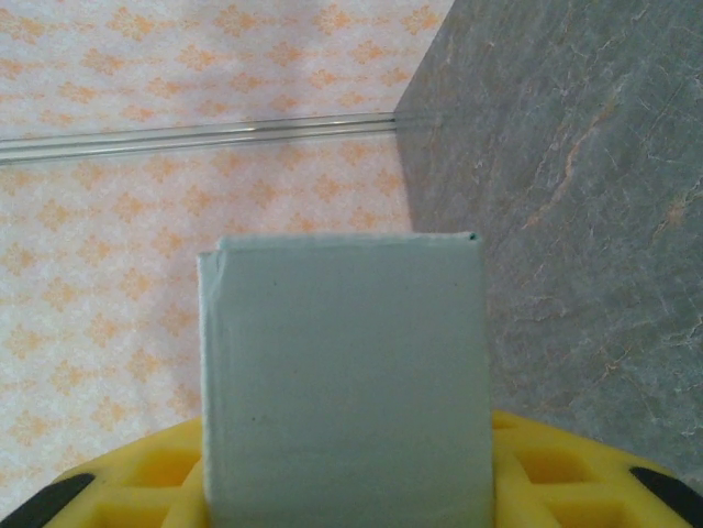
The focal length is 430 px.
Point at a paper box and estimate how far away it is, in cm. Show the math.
Location: (343, 385)
Edges: (201, 384), (489, 379)
Size in pixels = sqrt((489 - 201)^2 + (384 - 379)^2) = 288 px
Physical size ≈ 4.1 cm
Depth = focal length * physical size / size in pixels = 430 * 4.1 / 288 = 6.1 cm
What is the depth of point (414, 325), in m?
0.062
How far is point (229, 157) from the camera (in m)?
0.823
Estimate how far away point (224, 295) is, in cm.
6.1
